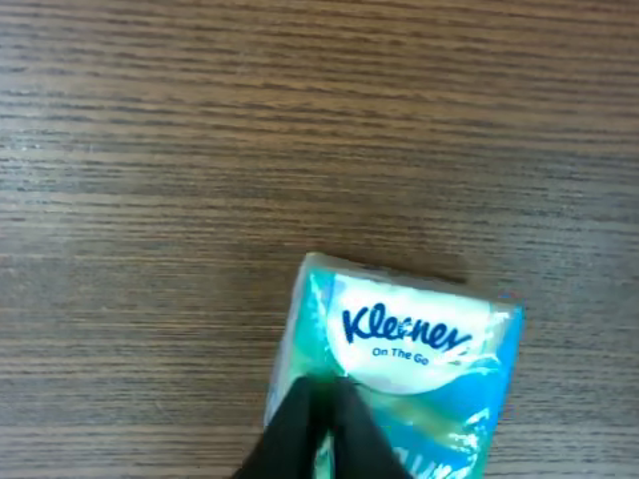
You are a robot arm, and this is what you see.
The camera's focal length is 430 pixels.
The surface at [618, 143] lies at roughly 123 millimeters from the camera.
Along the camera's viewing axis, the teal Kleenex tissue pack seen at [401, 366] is 94 millimeters out.
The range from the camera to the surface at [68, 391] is 118 millimeters.
